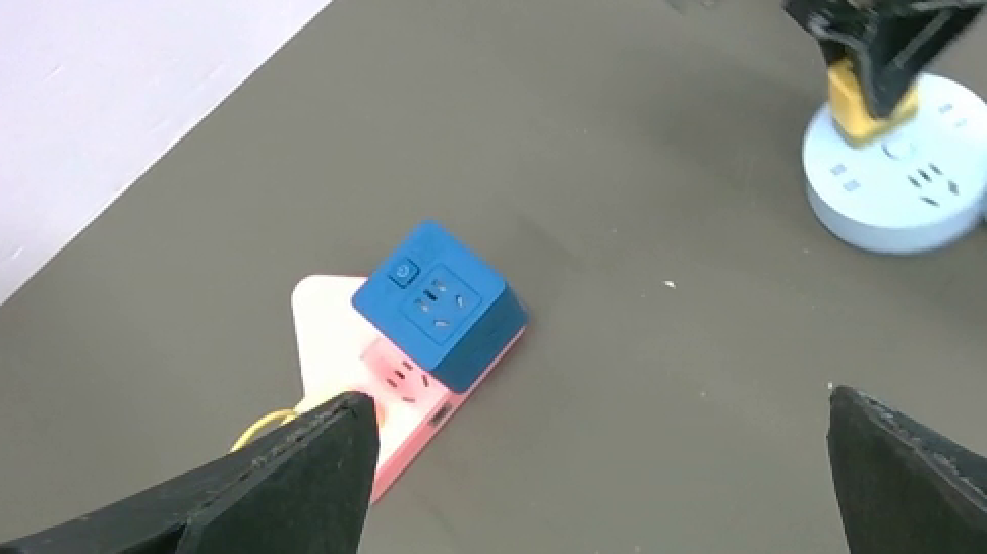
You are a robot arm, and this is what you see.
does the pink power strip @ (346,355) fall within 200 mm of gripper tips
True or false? false
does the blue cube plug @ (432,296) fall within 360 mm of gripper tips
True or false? true
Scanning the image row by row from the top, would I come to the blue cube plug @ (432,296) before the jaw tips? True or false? true
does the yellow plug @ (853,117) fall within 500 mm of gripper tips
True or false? true
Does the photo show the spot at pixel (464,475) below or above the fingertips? below
